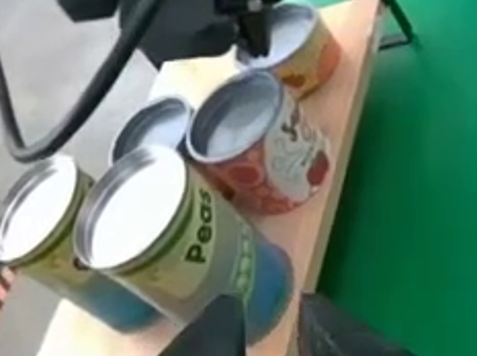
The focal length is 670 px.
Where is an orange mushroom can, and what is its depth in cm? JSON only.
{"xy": [256, 146], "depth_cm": 34.5}
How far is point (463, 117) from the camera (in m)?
0.401
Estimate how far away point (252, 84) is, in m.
0.375
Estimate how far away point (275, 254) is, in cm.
34.7
